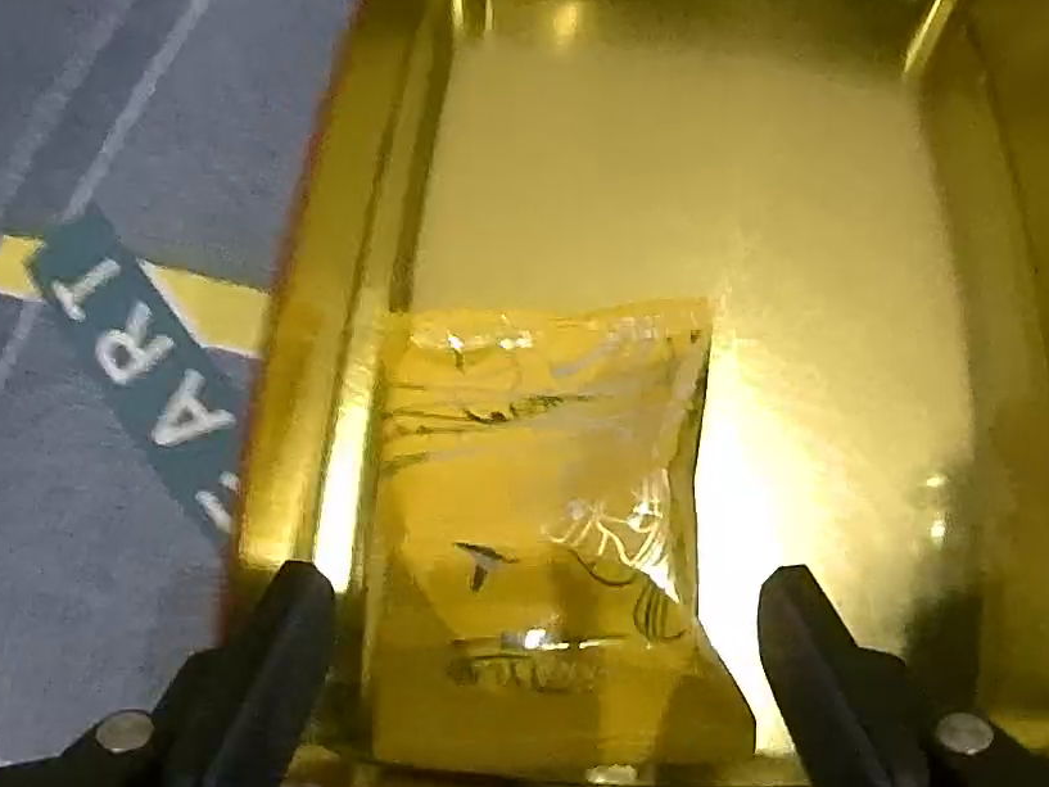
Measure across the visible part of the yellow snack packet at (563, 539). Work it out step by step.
True size ≈ 6.2 cm
Opposite edges: (368, 549), (694, 534)
Size in pixels = sqrt((694 - 368)^2 + (549 - 534)^2) = 326 px
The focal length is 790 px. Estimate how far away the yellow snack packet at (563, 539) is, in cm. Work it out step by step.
Distance from the camera = focal length * true size / size in pixels = 790 * 6.2 / 326 = 15.0 cm
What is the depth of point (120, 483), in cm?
16.4
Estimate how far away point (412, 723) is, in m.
0.135
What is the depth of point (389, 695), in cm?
13.6
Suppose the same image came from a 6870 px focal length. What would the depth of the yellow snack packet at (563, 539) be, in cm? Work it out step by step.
Distance from the camera = focal length * true size / size in pixels = 6870 * 6.2 / 326 = 130.7 cm
